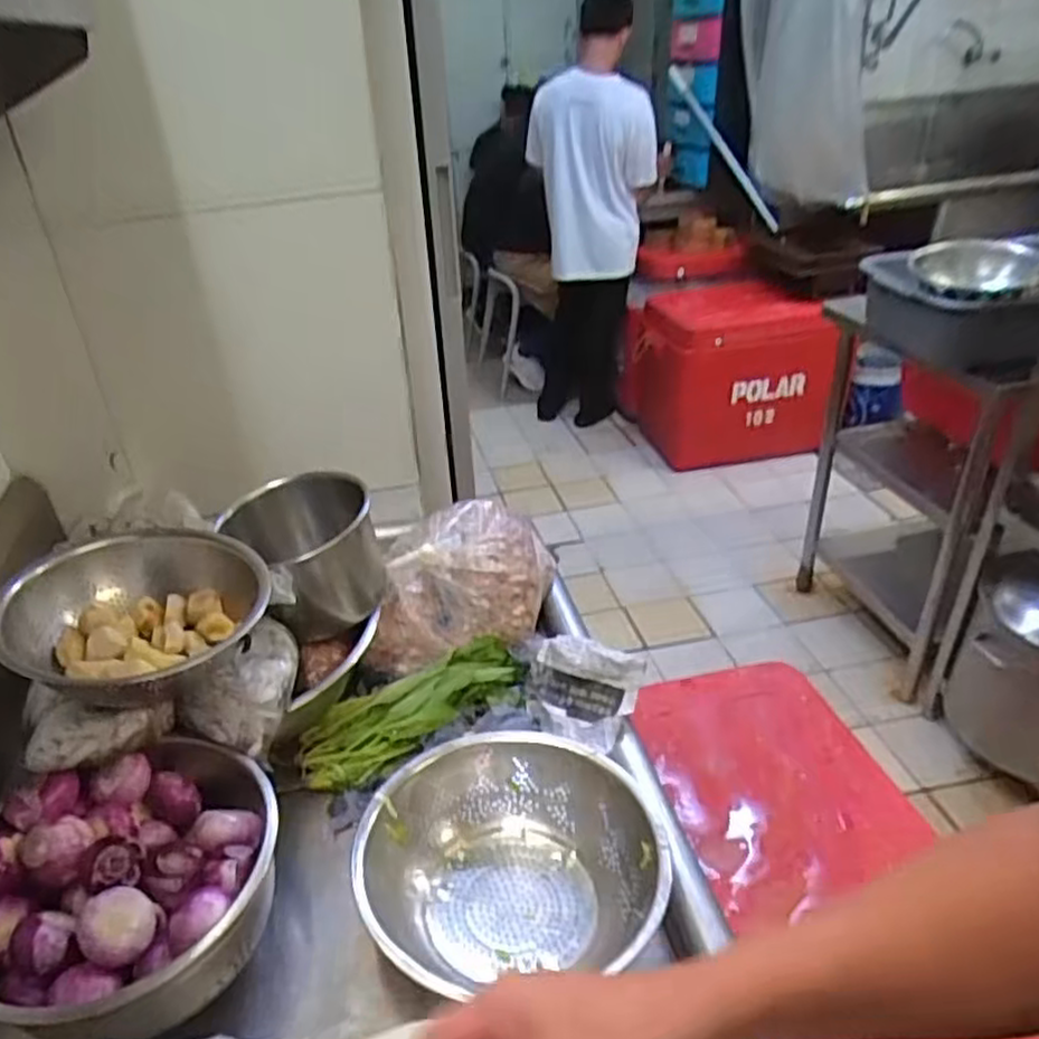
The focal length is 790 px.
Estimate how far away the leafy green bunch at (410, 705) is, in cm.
87.1
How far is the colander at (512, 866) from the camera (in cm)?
67.6
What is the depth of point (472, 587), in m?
0.916
